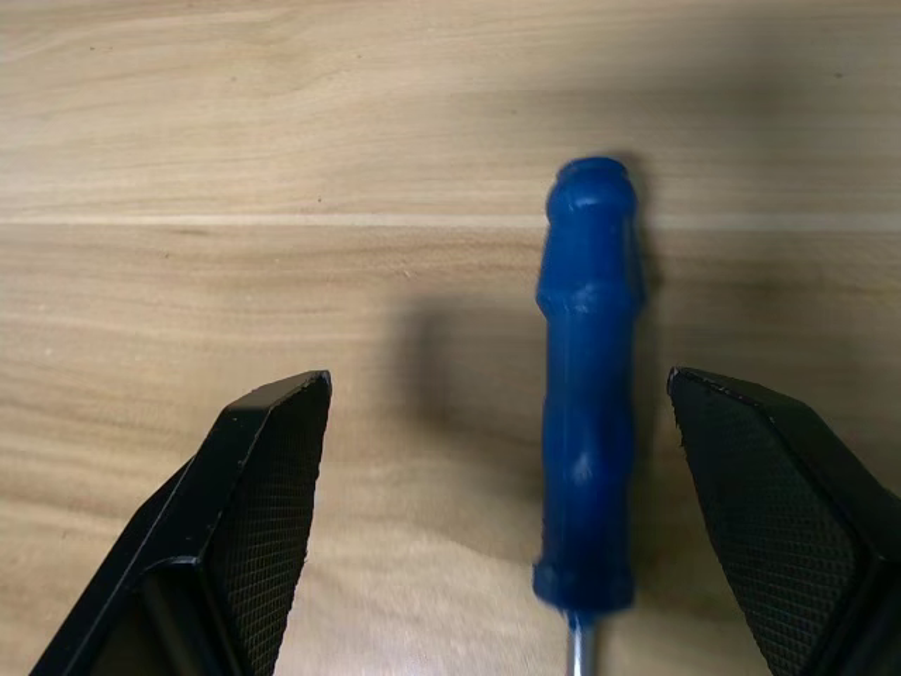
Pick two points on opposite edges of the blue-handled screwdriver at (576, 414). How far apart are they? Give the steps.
True size ≈ 1.7 cm
Opposite edges: (543, 414), (633, 416)
Size in the image = √((633 − 543)² + (416 − 414)²) = 90 px
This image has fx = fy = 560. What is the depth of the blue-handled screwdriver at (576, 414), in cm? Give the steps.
Distance from the camera = focal length × true size ÷ size in the image = 560 × 1.7 ÷ 90 = 10.6 cm
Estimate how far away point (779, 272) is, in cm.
12.1
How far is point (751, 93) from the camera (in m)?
0.134
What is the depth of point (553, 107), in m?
0.145
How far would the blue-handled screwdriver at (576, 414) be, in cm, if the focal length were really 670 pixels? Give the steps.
Distance from the camera = focal length × true size ÷ size in the image = 670 × 1.7 ÷ 90 = 12.7 cm
